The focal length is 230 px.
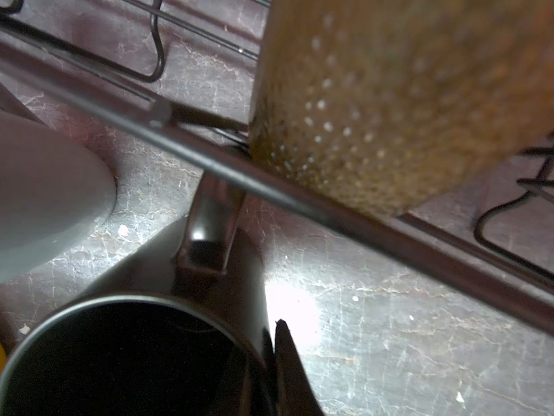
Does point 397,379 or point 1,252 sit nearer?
point 1,252

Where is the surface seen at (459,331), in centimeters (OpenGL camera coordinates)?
(12.0, -7.6, -16.5)

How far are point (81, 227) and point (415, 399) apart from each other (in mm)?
243

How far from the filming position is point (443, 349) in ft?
0.55

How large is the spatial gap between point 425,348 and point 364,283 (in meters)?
0.06

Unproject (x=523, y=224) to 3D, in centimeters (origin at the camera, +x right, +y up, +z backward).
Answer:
(15.2, -0.9, -15.6)

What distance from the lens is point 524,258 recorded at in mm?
159

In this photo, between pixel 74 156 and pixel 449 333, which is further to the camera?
pixel 449 333

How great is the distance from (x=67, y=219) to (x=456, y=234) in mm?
228

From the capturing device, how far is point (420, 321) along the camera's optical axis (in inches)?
6.49

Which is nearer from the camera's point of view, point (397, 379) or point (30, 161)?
point (30, 161)

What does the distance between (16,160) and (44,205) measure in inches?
0.81

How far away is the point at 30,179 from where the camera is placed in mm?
93

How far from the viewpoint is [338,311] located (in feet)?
0.54

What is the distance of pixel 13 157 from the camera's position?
88 mm

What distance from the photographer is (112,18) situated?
142 millimetres

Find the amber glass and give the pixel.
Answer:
(399,107)

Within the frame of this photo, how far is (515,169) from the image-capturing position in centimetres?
15.2
